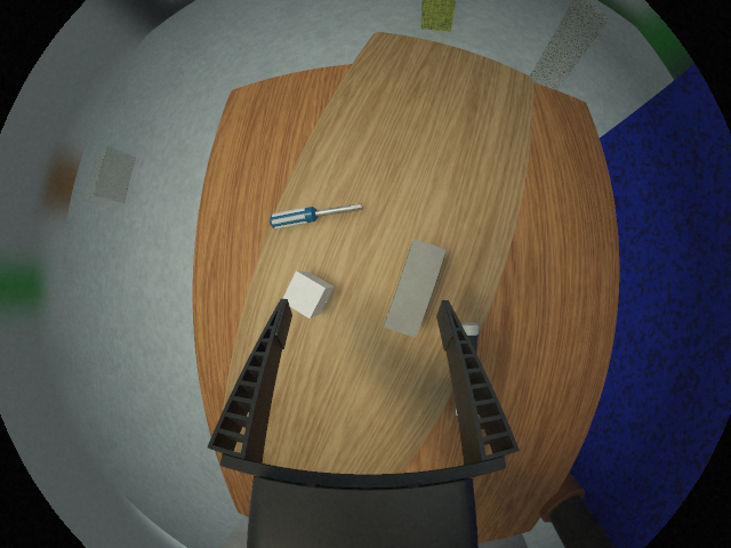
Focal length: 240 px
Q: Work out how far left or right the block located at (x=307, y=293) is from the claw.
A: 2.0 inches to the left, roughly.
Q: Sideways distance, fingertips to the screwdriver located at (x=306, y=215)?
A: Best guess: 2.3 inches to the left.
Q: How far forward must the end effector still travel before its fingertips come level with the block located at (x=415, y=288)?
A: About 1.7 inches along the axis.
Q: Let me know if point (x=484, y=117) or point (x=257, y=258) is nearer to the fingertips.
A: Closest is point (x=257, y=258).
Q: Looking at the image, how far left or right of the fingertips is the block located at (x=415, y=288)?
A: 1.6 inches to the right or so.
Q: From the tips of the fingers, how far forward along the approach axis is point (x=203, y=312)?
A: Approximately 2.9 inches.
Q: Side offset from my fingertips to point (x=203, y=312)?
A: Just about 8.2 inches to the left.
